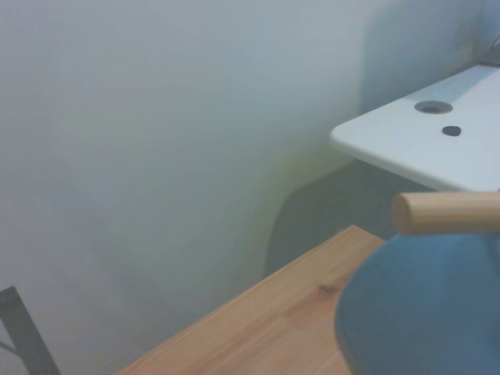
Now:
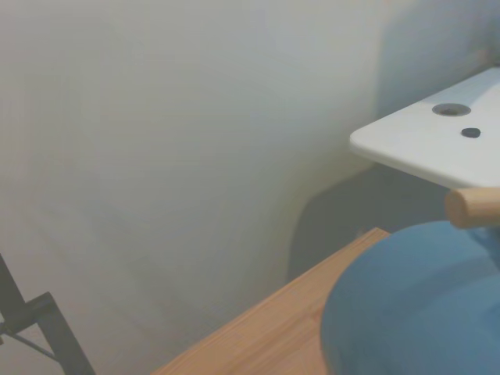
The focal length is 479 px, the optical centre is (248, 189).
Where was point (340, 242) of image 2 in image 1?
[320, 238]
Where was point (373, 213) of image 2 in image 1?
[354, 209]
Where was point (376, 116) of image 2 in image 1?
[359, 111]
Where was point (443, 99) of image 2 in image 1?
[426, 96]
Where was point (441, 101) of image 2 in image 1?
[423, 98]
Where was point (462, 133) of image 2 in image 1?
[443, 131]
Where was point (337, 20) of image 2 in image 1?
[320, 13]
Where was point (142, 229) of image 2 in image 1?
[116, 222]
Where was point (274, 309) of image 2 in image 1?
[245, 308]
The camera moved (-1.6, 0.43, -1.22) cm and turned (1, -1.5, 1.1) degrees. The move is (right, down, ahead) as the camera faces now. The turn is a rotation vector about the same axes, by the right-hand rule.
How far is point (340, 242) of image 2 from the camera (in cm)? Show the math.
Match in image 1: (320, 238)
Lens distortion: small
With the camera's turn undone = (320, 238) rotated by (-1, 1.5, -1.1) degrees = (334, 245)
Disparity in x = 334 − 340 = -6 px, too small to triangulate
Depth ≈ 116.9 cm
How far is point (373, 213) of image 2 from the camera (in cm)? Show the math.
Match in image 1: (354, 209)
Lens distortion: small
With the camera's turn undone = (354, 209) rotated by (-1, 1.5, -1.1) degrees = (368, 215)
Disparity in x = 368 − 373 = -5 px, too small to triangulate
Depth ≈ 121.8 cm
